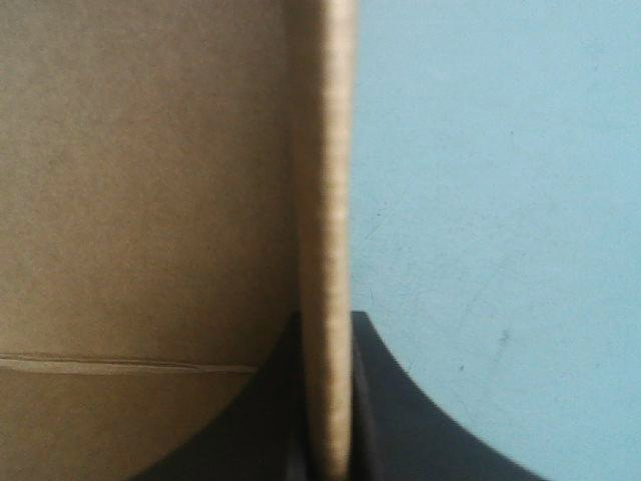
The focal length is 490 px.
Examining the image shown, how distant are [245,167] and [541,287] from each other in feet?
0.866

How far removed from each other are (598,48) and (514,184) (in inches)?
5.17

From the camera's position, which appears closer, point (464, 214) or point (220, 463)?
point (220, 463)

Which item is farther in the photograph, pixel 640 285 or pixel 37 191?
pixel 640 285

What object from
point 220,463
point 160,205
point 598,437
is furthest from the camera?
point 598,437

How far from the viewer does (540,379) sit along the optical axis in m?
0.339

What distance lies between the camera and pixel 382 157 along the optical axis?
1.145 ft

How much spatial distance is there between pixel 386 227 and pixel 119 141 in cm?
21.2

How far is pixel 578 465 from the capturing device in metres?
0.333

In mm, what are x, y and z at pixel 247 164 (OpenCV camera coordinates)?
(-24, -18, 166)

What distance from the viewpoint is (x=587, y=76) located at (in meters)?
0.377

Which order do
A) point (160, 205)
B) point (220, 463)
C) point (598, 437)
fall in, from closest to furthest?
point (220, 463)
point (160, 205)
point (598, 437)

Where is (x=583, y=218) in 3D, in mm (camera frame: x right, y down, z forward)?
(190, 1, 360)

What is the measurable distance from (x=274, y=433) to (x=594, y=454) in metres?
0.352

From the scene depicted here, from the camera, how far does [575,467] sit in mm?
333

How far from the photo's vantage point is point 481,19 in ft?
1.226

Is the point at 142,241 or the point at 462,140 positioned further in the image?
the point at 462,140

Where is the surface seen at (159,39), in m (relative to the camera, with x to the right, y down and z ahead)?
(-0.050, -0.056, 0.157)

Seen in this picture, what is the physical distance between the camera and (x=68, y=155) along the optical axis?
16.7 cm

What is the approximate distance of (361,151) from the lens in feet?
1.141

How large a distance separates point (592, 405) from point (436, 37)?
0.920ft

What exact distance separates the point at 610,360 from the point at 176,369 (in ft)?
0.999

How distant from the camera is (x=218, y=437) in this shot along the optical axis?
0.070 meters
